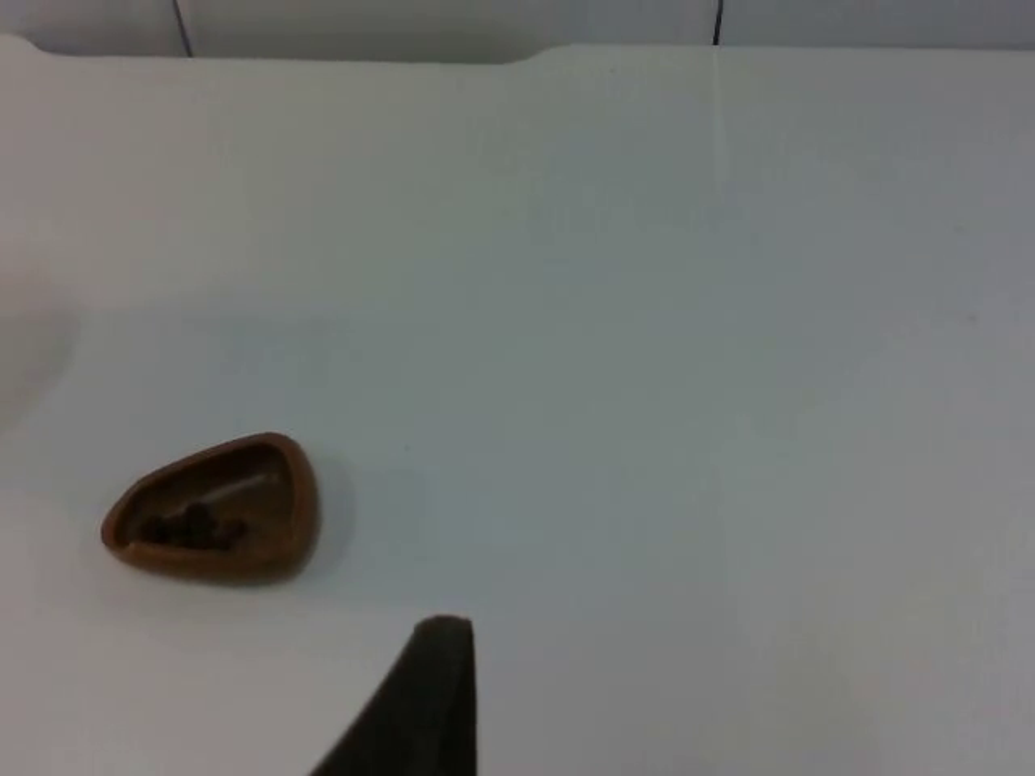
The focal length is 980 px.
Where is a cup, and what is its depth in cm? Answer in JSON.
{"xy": [214, 506], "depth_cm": 46.0}
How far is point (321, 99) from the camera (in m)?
0.695
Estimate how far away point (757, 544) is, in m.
0.448
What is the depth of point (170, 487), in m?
0.456
